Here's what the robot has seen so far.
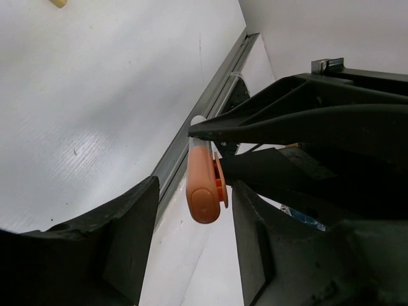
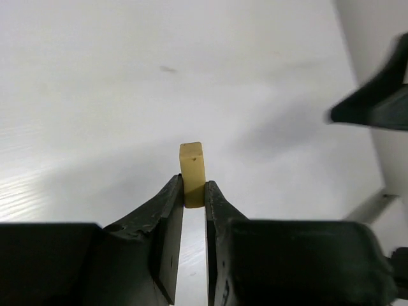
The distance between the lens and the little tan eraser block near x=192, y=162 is 133 mm.
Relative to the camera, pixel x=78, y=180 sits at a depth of 305 mm.
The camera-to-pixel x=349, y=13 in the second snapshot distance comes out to 698 mm.
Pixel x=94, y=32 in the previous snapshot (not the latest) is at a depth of 300 mm.
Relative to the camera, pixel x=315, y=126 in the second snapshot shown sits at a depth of 561 mm.
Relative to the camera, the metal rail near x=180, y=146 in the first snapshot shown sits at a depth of 438 mm.
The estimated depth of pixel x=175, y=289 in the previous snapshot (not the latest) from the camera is 424 mm.
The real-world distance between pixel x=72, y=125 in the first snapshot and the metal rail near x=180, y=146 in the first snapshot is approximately 193 mm.
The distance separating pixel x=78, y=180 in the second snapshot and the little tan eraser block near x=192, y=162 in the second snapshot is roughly 228 mm.
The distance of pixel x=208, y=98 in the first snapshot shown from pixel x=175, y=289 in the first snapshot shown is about 359 mm.
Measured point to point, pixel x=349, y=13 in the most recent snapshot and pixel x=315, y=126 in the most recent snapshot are 395 mm apart.
